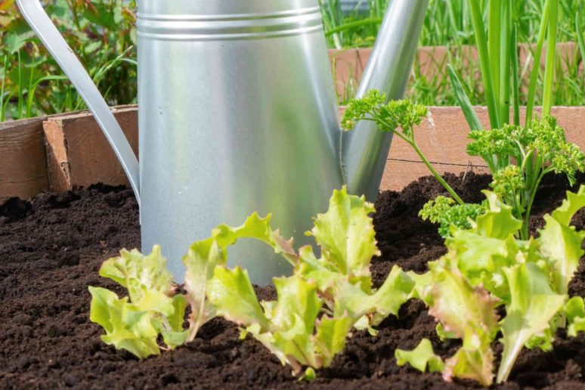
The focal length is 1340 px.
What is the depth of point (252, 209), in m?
0.827
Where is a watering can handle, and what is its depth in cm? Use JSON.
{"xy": [58, 41], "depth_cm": 89.1}
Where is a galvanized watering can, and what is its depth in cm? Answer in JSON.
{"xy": [242, 84], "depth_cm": 82.0}
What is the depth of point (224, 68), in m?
0.817
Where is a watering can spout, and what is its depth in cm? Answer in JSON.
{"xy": [394, 53], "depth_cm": 89.1}
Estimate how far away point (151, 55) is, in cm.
83.6
